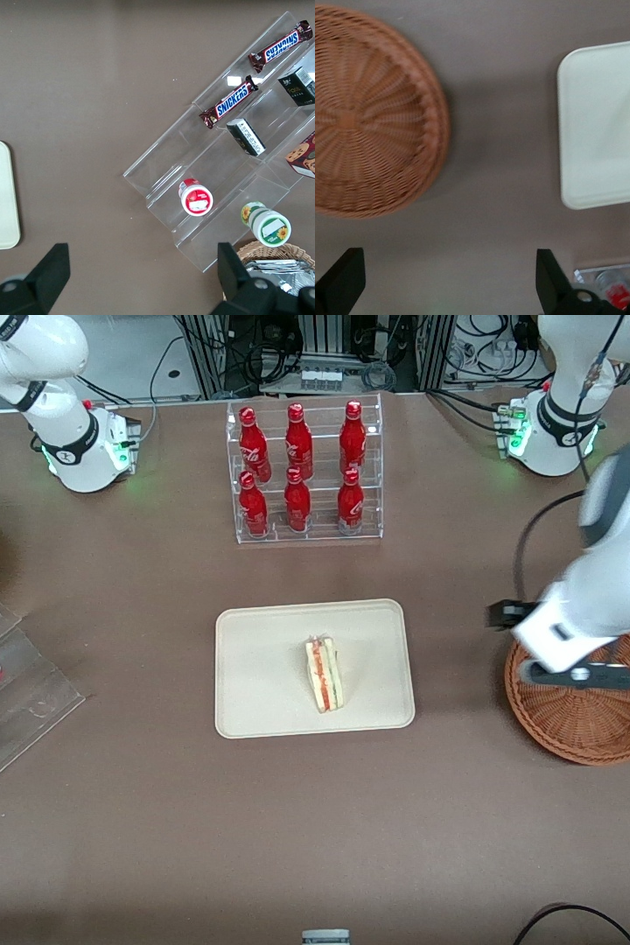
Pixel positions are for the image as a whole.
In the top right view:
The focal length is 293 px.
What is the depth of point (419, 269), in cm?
56.4
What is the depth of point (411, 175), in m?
0.448
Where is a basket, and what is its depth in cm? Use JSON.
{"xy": [340, 109], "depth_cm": 42.5}
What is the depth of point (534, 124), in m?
0.459
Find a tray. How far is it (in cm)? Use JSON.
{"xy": [600, 125], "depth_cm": 46.2}
